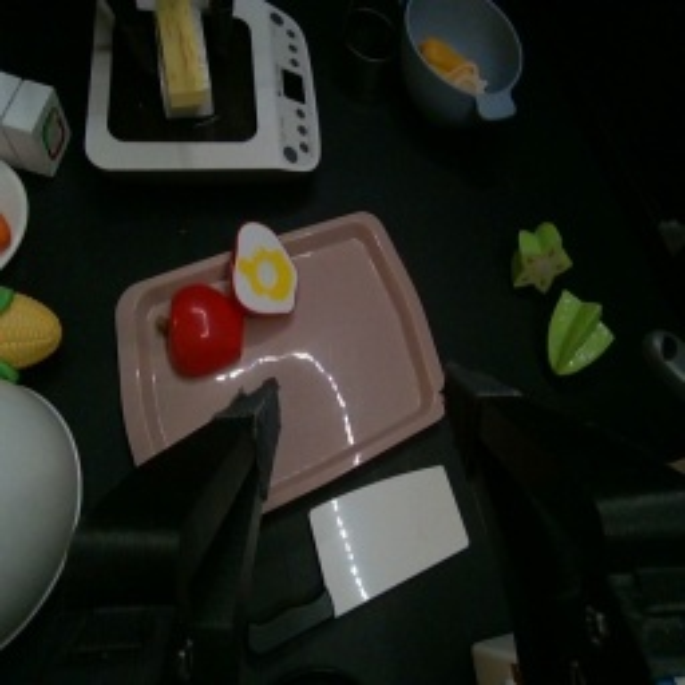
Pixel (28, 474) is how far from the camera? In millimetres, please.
around 244 mm
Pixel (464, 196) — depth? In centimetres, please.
around 46.3 cm
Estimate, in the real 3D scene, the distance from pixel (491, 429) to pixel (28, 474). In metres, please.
around 0.272 m
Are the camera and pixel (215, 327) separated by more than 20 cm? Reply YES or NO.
YES
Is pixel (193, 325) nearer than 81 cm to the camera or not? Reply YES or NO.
YES
